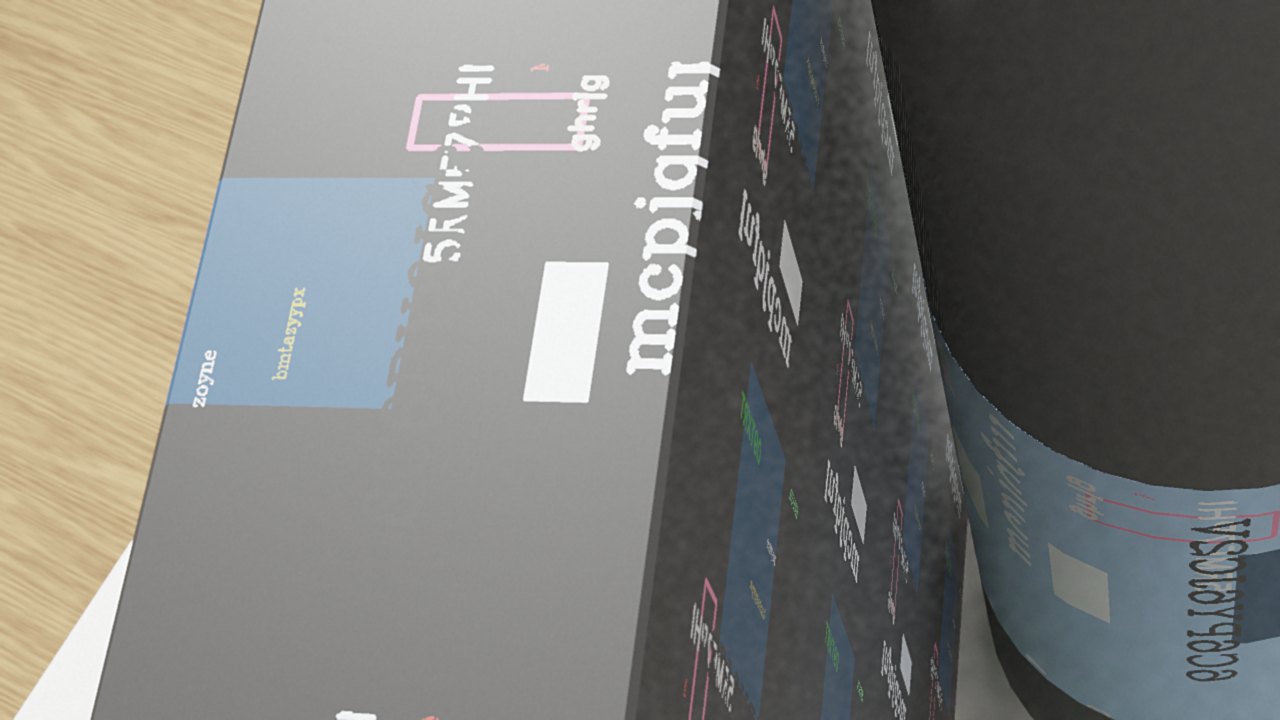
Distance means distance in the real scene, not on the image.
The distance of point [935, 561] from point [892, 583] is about 6.6 cm.
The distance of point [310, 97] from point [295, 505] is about 4.7 cm.
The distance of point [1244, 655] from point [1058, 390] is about 9.7 cm.
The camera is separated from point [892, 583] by 37.0 cm.
